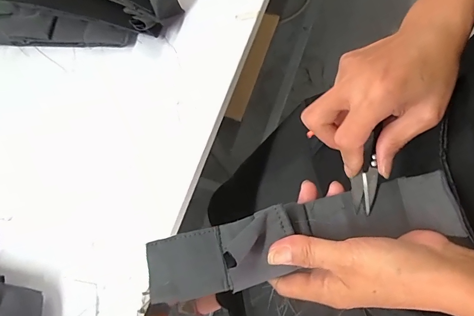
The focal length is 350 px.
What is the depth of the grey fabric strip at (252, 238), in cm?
24.2
